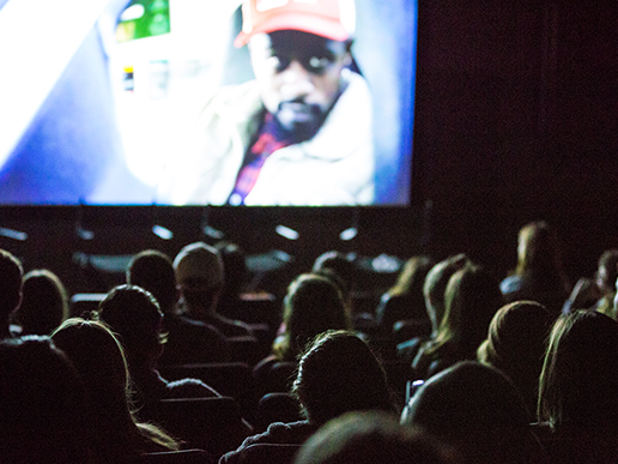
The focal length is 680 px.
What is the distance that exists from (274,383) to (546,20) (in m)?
5.92

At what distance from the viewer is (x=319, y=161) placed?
6.50 m

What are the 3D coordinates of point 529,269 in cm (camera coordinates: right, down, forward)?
(146, 25, 444)

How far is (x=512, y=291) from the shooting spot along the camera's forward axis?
4275 millimetres

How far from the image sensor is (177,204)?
6.35 meters

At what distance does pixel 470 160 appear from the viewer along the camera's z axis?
7.22m

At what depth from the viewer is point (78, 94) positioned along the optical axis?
6.10 metres

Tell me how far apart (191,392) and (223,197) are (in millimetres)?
4274

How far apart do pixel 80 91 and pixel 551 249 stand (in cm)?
424

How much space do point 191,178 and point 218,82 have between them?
3.00 feet

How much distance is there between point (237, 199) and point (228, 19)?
164cm

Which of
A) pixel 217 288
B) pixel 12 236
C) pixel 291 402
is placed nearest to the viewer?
pixel 291 402

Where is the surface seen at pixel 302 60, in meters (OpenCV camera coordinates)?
(-0.06, -1.61, 6.35)

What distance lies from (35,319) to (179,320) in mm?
584

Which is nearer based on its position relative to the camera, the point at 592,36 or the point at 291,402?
the point at 291,402

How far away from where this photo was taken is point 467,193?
724 centimetres

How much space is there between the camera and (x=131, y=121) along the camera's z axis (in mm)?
6161

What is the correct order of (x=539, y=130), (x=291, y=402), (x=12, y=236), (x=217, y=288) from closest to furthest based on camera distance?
(x=291, y=402) < (x=217, y=288) < (x=12, y=236) < (x=539, y=130)

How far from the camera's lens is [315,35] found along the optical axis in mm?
6353

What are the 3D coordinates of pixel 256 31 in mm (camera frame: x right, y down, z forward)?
(-478, -1836, 6233)

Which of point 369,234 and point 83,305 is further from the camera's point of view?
point 369,234

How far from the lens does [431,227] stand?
7195 mm
